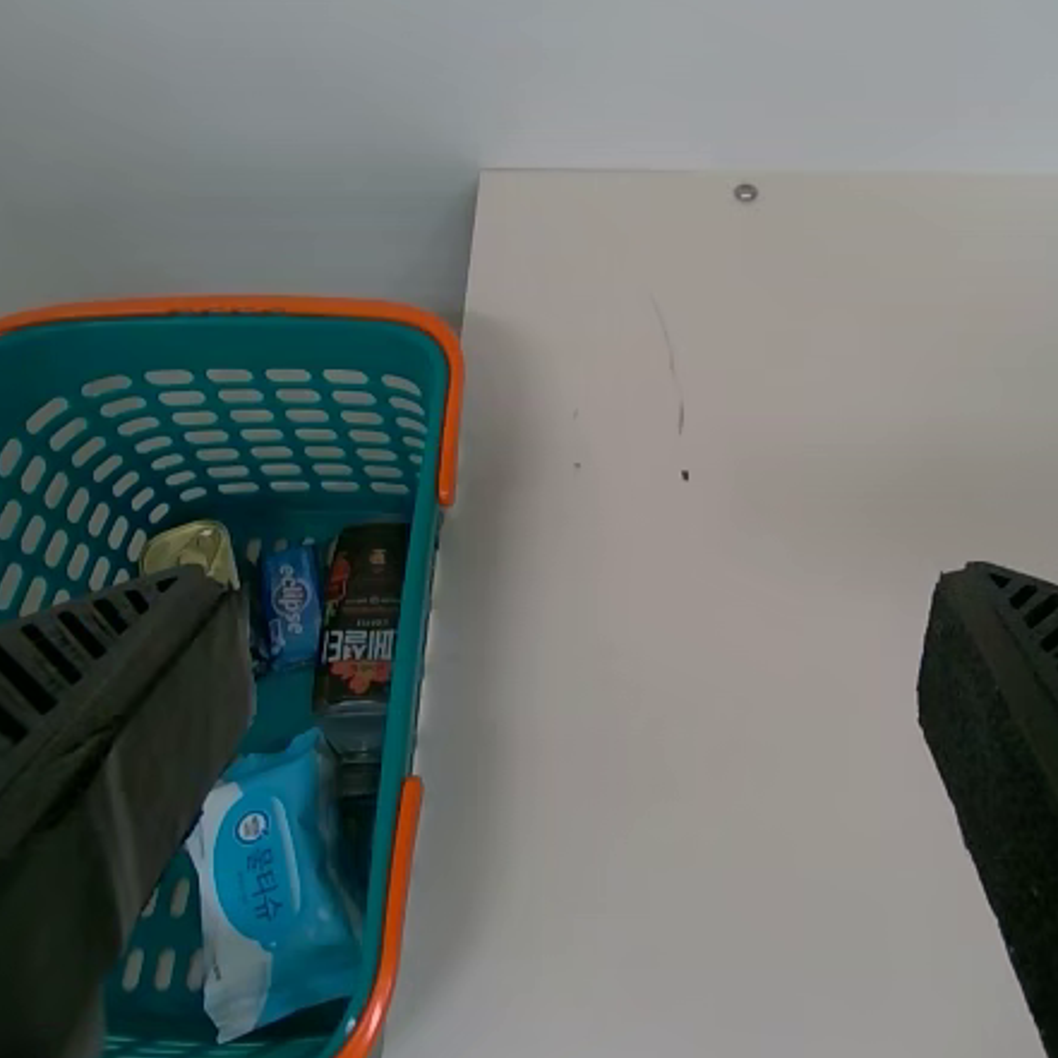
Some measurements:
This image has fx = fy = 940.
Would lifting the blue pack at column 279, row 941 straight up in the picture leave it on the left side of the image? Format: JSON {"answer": "yes"}
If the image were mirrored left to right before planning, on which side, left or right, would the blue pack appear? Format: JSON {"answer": "right"}
